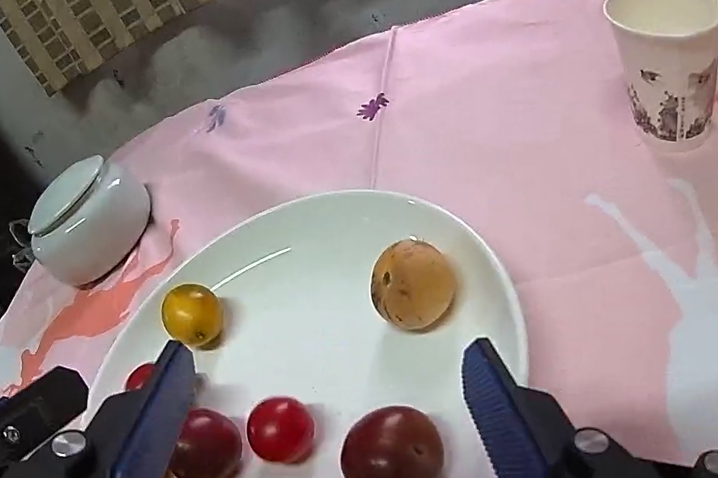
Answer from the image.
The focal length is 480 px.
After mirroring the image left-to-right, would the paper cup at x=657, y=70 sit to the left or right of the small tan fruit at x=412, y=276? Left.
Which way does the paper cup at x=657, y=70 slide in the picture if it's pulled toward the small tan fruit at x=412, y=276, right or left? Left.
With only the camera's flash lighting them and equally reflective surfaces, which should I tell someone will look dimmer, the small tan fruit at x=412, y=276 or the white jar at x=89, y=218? The white jar.
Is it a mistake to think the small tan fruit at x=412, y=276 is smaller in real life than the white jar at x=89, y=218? No.
